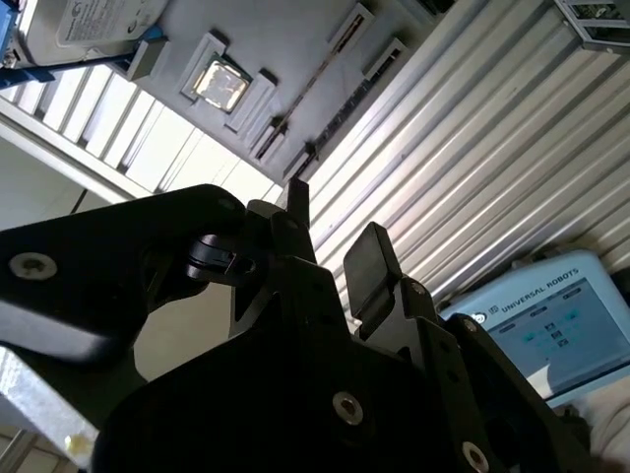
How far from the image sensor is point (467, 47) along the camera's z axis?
30.7 centimetres

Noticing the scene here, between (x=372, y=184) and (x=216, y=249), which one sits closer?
(x=216, y=249)

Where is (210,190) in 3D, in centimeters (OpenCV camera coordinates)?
(-2.8, -1.2, 10.6)

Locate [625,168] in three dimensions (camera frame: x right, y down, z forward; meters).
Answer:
(0.288, -0.063, 0.356)

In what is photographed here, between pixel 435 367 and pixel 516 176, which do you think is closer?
pixel 435 367

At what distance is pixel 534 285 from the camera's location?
38.0cm

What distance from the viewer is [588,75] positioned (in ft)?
1.037

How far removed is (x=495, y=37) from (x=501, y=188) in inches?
5.25

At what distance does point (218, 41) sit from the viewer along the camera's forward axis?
295mm

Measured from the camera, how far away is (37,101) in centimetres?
33.8

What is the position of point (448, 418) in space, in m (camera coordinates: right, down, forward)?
(0.024, 0.033, 0.069)

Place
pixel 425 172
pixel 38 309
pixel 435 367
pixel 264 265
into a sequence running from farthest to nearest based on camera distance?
1. pixel 425 172
2. pixel 264 265
3. pixel 435 367
4. pixel 38 309

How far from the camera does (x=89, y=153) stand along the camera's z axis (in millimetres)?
361

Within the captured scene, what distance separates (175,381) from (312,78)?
295mm

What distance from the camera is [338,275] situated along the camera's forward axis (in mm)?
424

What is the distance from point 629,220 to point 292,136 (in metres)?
0.344

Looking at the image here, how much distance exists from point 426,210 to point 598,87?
0.172 metres

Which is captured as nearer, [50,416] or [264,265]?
[50,416]

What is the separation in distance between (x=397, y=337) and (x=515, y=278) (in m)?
0.328

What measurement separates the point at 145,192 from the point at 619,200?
1.514 ft

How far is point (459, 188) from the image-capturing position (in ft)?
1.210

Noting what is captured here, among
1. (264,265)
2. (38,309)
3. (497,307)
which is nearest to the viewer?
(38,309)

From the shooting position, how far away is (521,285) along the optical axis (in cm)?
38.1
